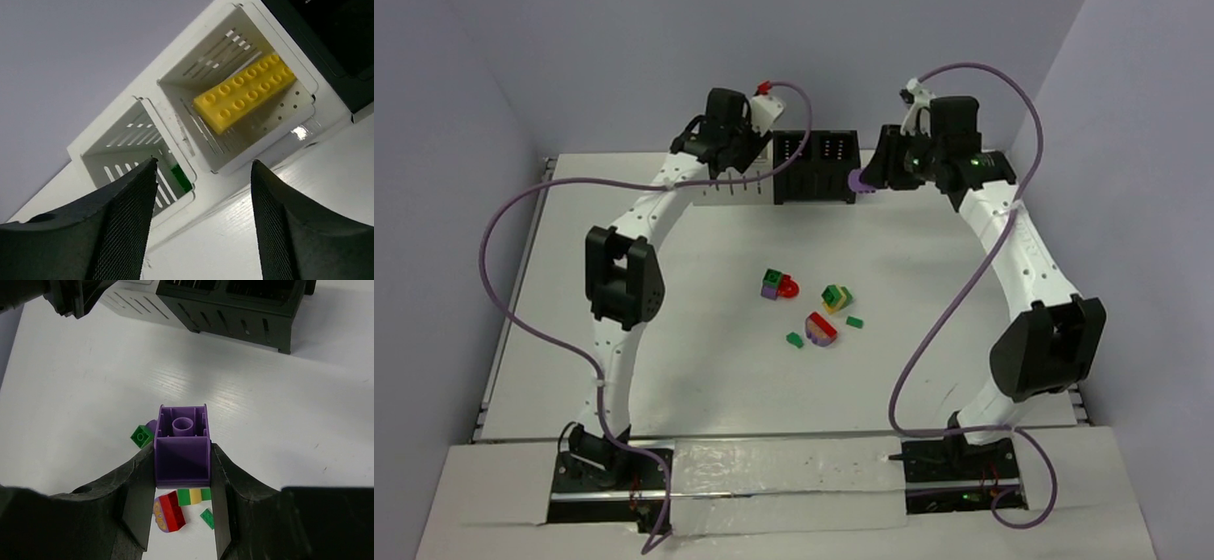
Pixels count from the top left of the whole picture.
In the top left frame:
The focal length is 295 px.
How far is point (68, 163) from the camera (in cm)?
43.5
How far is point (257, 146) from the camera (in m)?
0.171
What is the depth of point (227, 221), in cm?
32.0
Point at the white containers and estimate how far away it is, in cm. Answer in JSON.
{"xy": [183, 107], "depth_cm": 20.9}
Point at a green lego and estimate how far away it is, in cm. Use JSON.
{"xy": [176, 176], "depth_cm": 31.9}
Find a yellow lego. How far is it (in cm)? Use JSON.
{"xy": [244, 93], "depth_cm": 23.0}
